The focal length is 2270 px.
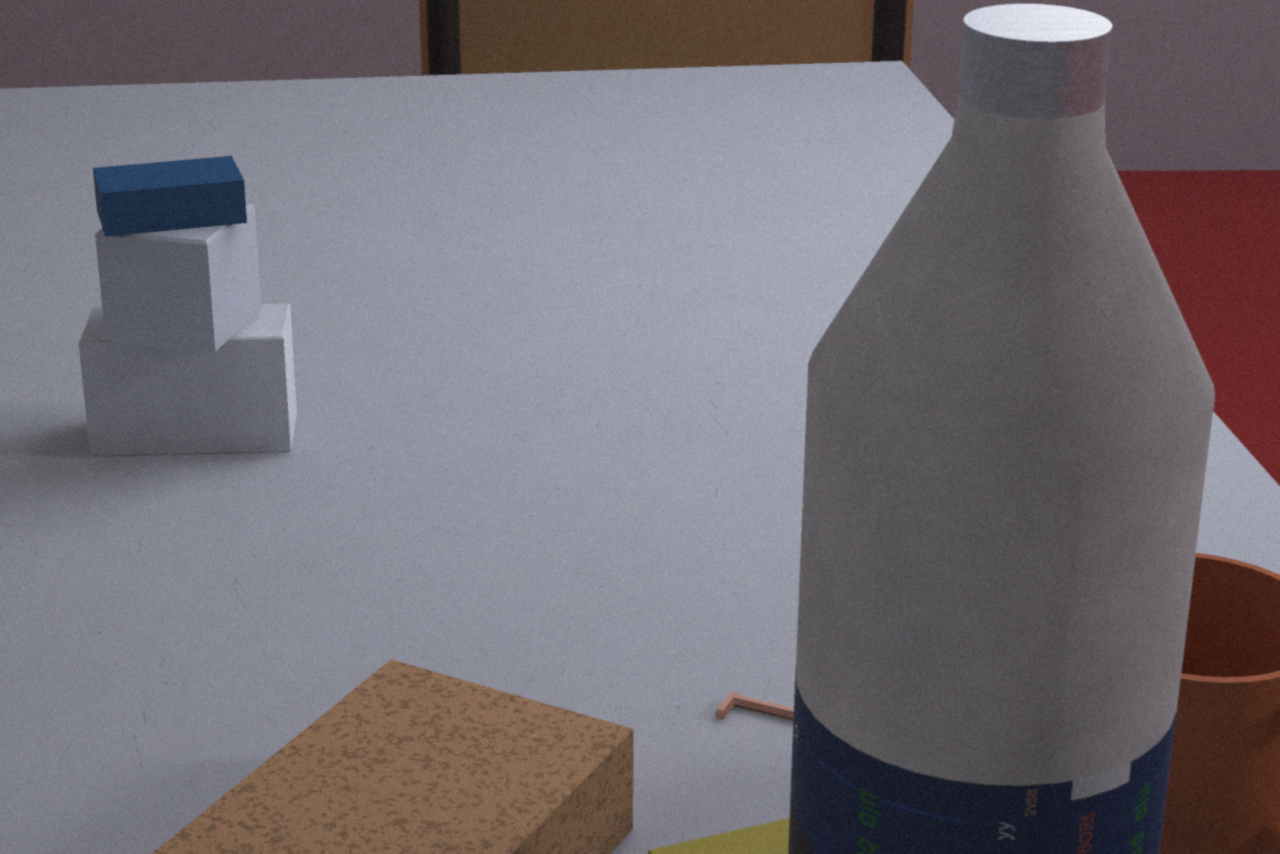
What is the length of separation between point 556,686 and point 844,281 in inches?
17.11

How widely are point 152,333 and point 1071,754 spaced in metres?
0.57

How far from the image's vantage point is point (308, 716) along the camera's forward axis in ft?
2.64

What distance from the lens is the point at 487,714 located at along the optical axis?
0.73 metres

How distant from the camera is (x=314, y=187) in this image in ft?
4.37

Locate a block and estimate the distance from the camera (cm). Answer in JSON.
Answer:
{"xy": [169, 195], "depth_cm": 94.6}

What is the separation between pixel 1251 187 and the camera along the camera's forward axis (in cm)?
360.9

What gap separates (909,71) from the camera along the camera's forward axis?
1.57 metres

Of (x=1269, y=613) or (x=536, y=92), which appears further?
(x=536, y=92)

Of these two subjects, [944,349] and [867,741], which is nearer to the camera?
[944,349]

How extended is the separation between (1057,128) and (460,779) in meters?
0.32

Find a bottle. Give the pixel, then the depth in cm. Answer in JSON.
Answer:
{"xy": [1000, 490], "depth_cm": 46.1}

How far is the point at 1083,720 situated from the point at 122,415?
0.60 metres

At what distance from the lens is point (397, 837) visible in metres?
0.67

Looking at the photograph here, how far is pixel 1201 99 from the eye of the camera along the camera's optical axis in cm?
363.7

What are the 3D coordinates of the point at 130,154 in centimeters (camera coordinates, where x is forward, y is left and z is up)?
(138.8, 31.1, 16.6)

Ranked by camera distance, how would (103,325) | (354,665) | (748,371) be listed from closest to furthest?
1. (354,665)
2. (103,325)
3. (748,371)

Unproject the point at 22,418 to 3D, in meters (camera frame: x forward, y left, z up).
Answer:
(1.034, 0.281, 0.004)

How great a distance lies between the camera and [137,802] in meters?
0.76
